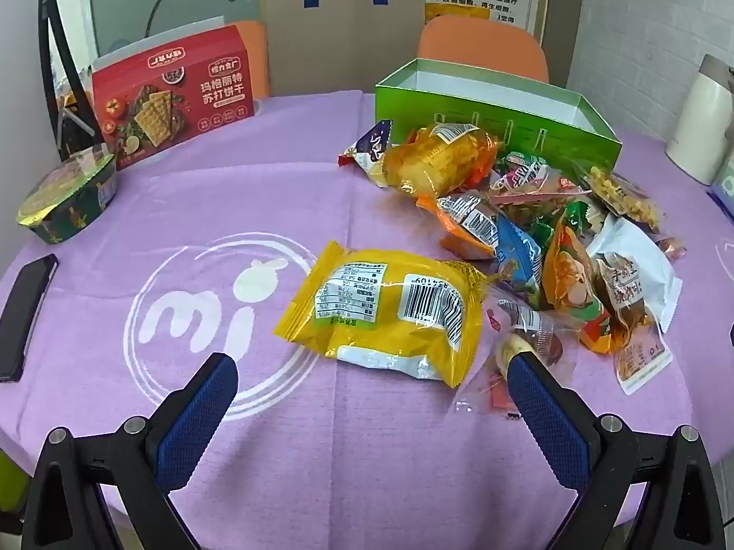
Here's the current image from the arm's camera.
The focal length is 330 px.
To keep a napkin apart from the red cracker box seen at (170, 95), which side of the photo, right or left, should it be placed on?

right

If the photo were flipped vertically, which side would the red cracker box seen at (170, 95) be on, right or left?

left

